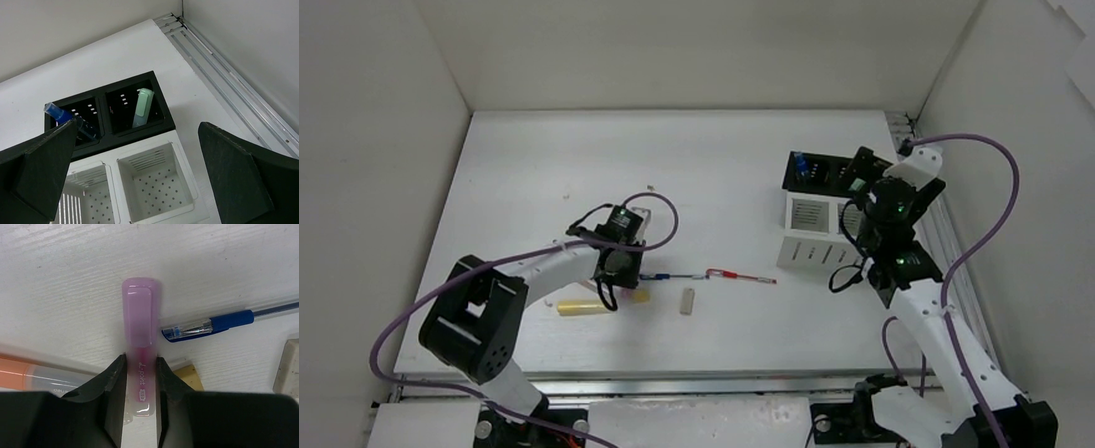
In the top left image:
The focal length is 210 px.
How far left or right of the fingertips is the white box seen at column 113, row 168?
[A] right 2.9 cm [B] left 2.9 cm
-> [B] left 2.9 cm
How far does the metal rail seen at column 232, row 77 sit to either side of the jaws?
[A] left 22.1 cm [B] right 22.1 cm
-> [B] right 22.1 cm
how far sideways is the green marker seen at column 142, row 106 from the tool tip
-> right 1.0 cm
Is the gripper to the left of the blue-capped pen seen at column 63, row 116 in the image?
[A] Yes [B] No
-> [B] No
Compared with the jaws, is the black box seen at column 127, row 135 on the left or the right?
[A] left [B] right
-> [A] left
